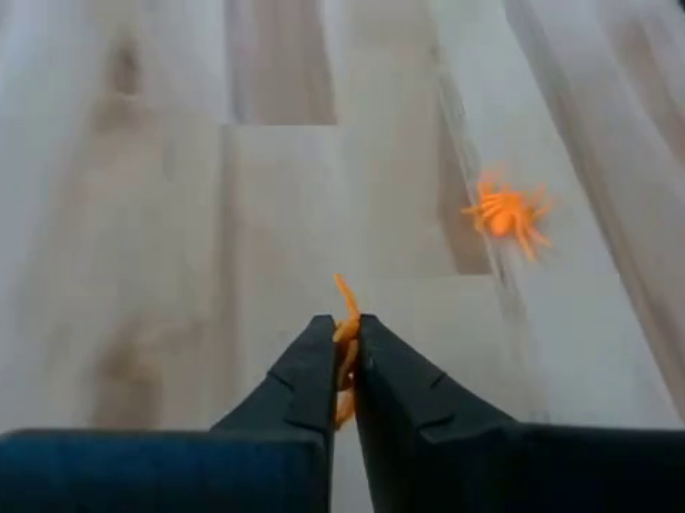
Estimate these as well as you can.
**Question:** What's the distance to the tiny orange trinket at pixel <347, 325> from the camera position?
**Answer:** It's 0.100 metres away.

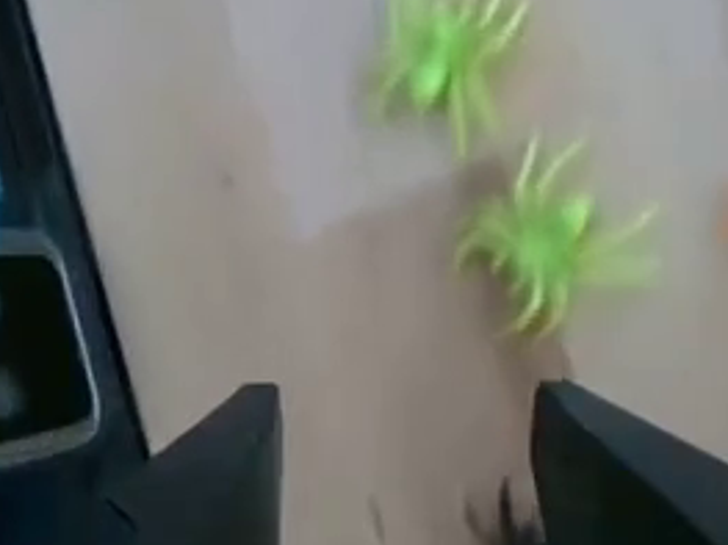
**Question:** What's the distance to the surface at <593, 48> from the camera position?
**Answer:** It's 0.144 metres away.

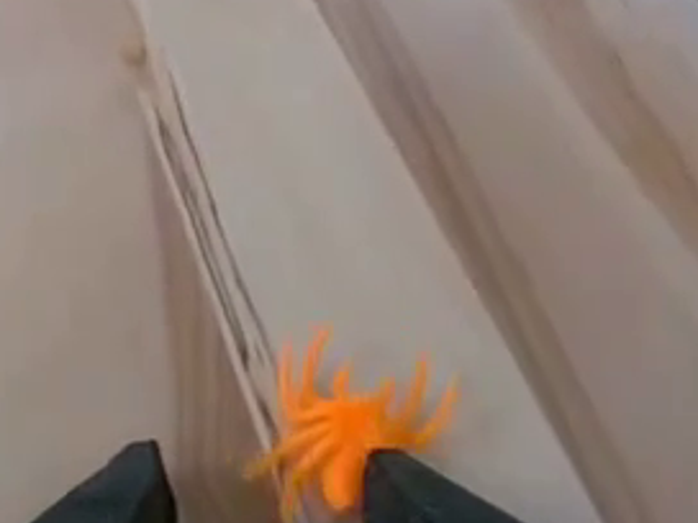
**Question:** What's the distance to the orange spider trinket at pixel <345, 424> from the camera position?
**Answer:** It's 0.098 metres away.

